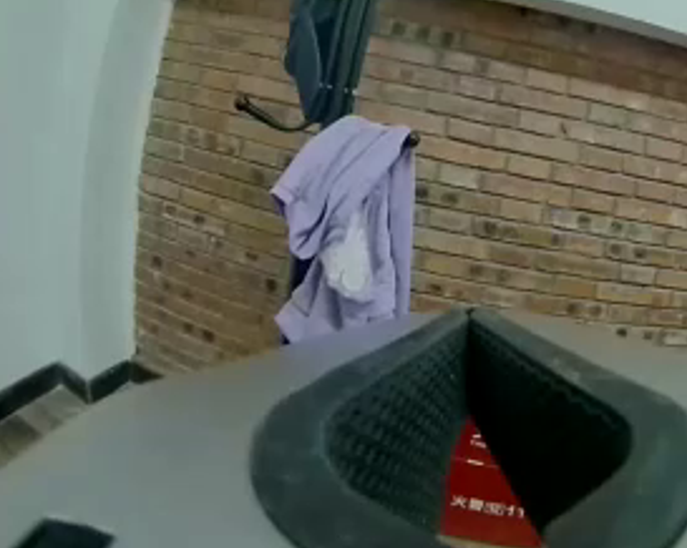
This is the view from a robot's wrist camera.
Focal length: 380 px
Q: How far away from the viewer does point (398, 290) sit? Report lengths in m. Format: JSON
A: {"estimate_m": 0.555}
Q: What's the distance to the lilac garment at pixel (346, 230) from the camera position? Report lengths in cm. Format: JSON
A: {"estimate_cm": 48.1}
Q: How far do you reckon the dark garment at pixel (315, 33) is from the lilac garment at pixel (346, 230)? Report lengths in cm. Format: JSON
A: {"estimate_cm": 29.1}
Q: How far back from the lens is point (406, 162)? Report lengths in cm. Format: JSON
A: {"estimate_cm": 49.5}
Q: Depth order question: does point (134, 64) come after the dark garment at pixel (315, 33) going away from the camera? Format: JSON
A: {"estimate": true}
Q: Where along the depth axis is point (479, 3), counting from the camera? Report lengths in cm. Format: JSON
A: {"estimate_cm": 72.6}
